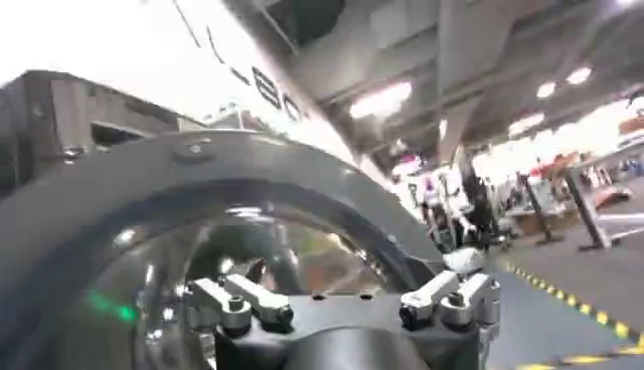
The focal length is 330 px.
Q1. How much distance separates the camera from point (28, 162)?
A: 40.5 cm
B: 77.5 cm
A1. A

